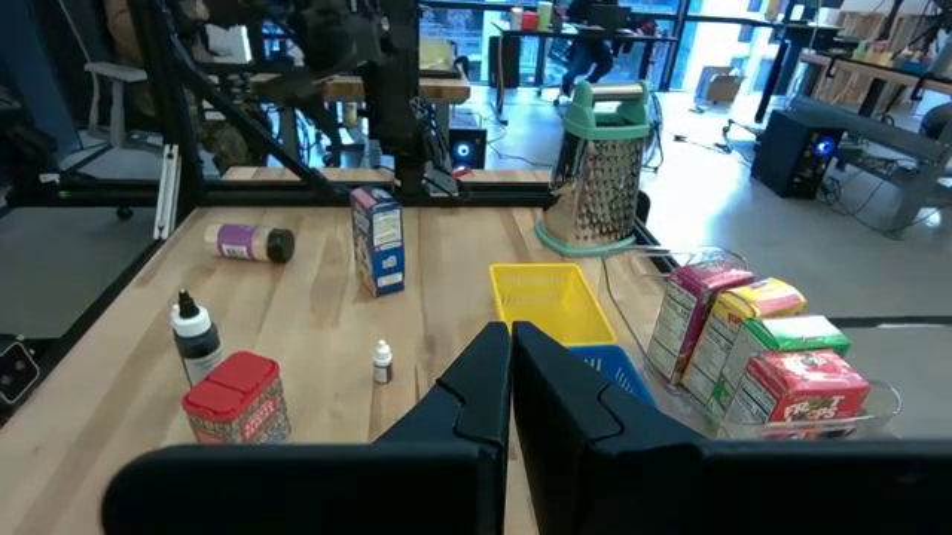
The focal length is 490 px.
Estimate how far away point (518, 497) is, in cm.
39.1
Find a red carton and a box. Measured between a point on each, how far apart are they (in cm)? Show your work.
Red carton: at (235, 409), depth ≈ 35.5 cm
Box: at (375, 208), depth ≈ 55.7 cm
Difference in the image plane ≈ 18.4 cm
Depth difference = 55.7 − 35.5 = 20.2 cm
Total distance = √(difference in the image plane² + depth difference²) = √(18.4² + 20.2²) = 27.3 cm
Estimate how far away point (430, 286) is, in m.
0.644
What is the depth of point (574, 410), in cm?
6.5
